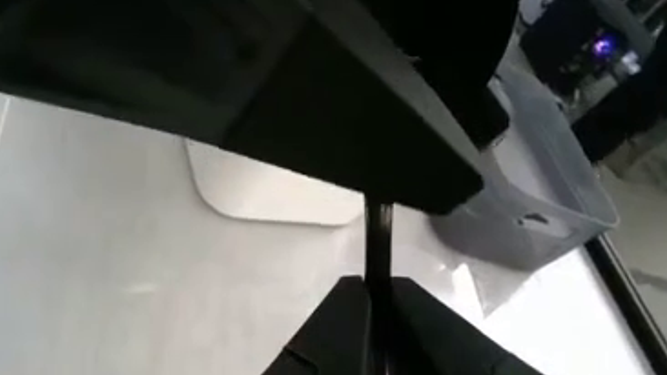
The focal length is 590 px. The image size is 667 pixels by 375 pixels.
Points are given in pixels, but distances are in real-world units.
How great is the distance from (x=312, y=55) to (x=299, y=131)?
13mm

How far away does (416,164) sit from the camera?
3.46 inches

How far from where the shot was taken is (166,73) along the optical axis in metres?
0.083

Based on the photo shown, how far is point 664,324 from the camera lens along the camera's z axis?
248.0 centimetres

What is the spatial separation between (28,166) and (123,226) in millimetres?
59

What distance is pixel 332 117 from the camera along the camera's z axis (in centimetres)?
8.3

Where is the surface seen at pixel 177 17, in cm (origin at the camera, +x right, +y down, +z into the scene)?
(-2.0, -2.2, 7.7)

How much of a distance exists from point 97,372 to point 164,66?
22.7cm

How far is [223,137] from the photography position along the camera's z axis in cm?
8.8

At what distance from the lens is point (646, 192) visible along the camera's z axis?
3376 mm

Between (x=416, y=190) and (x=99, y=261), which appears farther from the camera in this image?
(x=99, y=261)

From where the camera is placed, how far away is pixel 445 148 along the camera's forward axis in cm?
8.6

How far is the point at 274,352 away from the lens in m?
0.324

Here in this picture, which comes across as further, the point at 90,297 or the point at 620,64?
the point at 620,64

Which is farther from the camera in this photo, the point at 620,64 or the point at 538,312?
the point at 620,64

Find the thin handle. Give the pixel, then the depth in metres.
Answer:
[374,288], 0.100 metres

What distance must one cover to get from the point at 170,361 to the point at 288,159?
0.231 m

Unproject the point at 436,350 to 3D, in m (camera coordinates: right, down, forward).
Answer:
(0.013, 0.021, 0.076)
